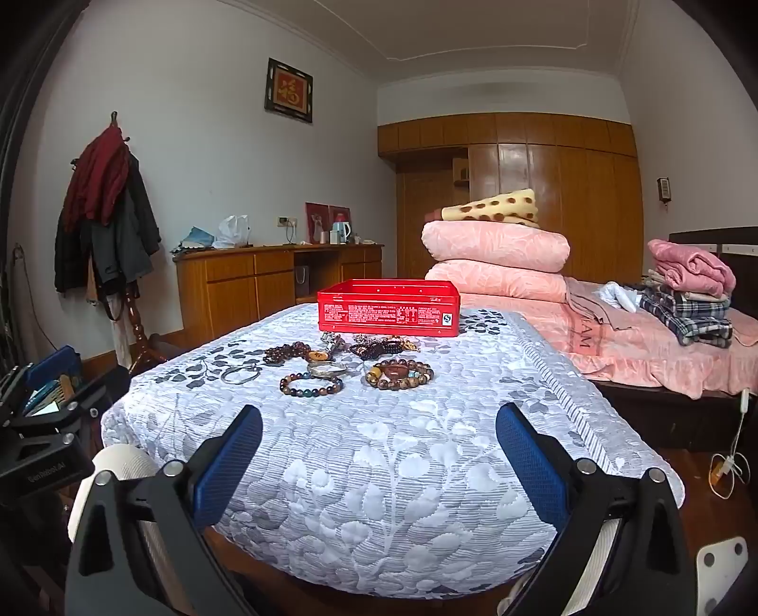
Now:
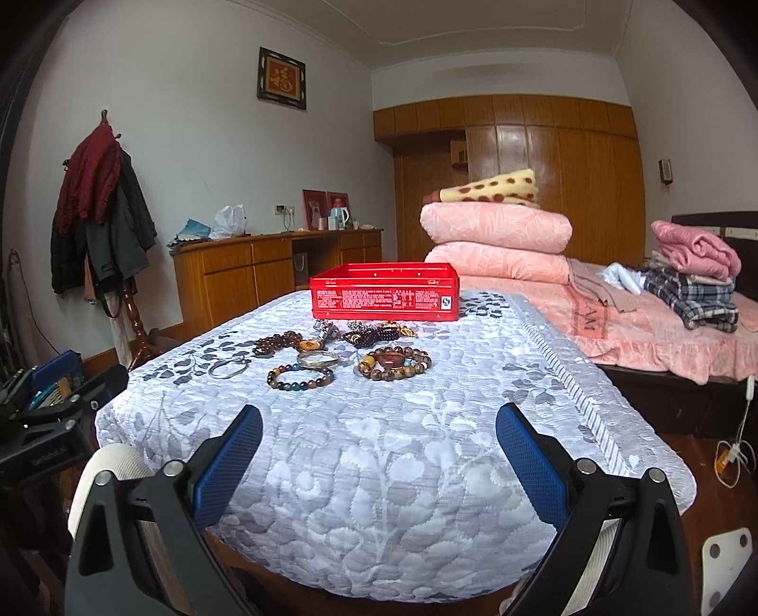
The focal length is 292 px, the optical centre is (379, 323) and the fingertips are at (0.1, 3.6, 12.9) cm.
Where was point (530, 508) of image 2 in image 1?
[526, 503]
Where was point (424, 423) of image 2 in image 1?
[428, 428]
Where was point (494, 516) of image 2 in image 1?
[493, 509]
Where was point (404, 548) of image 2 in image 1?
[410, 540]
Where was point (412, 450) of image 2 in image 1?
[418, 450]
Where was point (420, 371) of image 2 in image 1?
[423, 382]
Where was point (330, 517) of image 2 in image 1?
[342, 511]
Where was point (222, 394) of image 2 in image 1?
[237, 399]
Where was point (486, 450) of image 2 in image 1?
[485, 452]
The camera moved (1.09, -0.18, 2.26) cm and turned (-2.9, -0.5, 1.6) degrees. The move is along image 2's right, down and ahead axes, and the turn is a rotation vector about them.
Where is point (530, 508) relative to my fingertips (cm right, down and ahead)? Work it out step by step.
Same point in image 1: (526, 503)
Lens distortion: too large to triangulate
Depth by eye ≈ 12.7 cm
Right of the camera ≈ 8.8 cm
Down from the camera ≈ 10.8 cm
From the fingertips = (right, down, depth) - fingertips = (8.8, 10.8, 12.7) - (0.1, 3.6, 12.9) = (8.7, 7.2, -0.2) cm
Between the fingers? no
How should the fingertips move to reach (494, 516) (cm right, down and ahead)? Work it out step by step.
Same point in image 1: (493, 509)
Lens distortion: noticeable, but triangulation still works here
Without the rotation = (493, 509) rotated by (2.9, 0.5, -1.6) degrees = (497, 486)
Parallax in y = 486 - 516 = -30 px
Pixels from centre = 486 - 323 = 163 px
Depth = (focal length · move down - pixels from centre · move ahead) / parallax = (292 · (-0.18) - 163 · 2.26) / (-30) = (-52.56 - 368.38) / (-30) = -420.94 / (-30) = 14.0 cm
Right of the camera ≈ 7.1 cm
Down from the camera ≈ 11.9 cm
From the fingertips = (right, down, depth) - fingertips = (7.1, 11.9, 14.0) - (0.1, 3.6, 12.9) = (7.0, 8.3, 1.1) cm
Between the fingers? no
